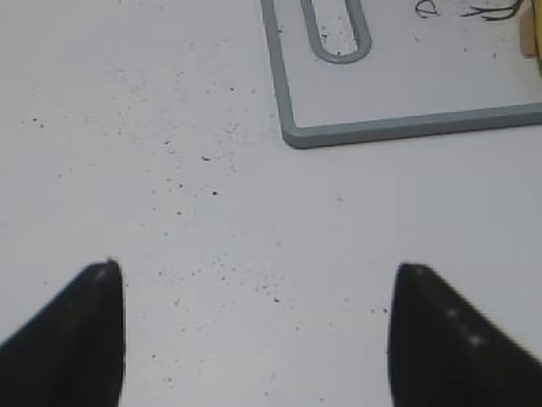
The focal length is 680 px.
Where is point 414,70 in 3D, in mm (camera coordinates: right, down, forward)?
(91, -84, 433)

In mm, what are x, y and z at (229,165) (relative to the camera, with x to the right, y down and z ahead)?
(-24, -22, 405)

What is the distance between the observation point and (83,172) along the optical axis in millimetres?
404

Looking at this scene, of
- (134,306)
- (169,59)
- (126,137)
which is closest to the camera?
(134,306)

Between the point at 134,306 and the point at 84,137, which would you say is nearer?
the point at 134,306

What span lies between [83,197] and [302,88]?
0.491 feet

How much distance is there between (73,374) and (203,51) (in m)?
0.383

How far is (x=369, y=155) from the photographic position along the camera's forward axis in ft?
1.340

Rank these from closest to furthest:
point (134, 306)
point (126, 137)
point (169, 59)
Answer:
point (134, 306) < point (126, 137) < point (169, 59)

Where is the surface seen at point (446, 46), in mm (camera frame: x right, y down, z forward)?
(114, -102, 443)

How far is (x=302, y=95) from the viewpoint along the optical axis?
0.425m

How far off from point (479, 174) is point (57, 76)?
0.897 feet

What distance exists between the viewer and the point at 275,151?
410 millimetres

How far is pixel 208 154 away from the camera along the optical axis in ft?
1.342

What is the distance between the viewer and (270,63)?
448 millimetres

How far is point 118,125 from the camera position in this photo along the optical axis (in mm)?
423

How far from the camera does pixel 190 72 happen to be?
1.459 feet

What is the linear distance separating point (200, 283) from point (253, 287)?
0.092ft

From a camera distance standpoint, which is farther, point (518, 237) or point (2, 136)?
point (2, 136)

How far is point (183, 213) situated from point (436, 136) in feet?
0.518

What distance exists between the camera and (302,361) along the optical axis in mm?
344

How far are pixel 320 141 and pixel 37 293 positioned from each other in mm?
179

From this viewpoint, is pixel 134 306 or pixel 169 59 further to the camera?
pixel 169 59
